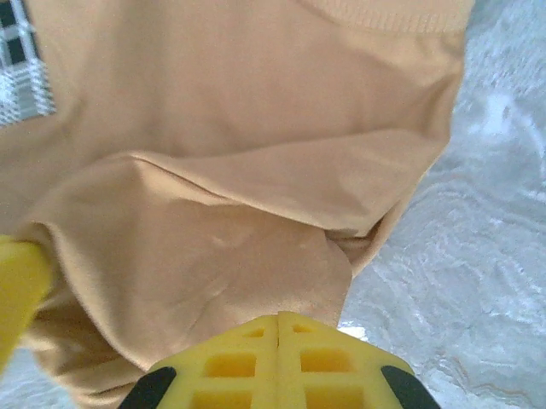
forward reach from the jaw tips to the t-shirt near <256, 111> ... 0.078 m.
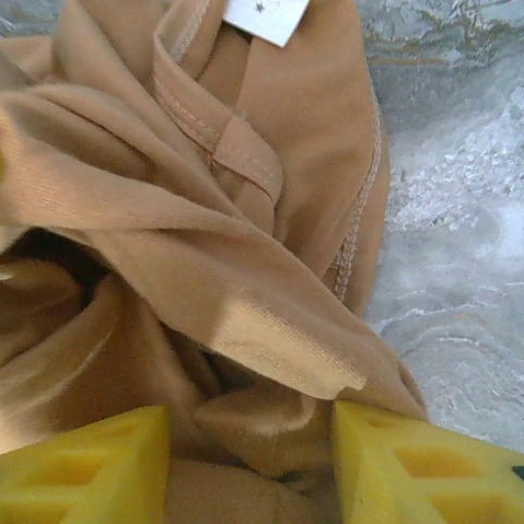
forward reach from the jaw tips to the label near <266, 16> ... 0.087 m.
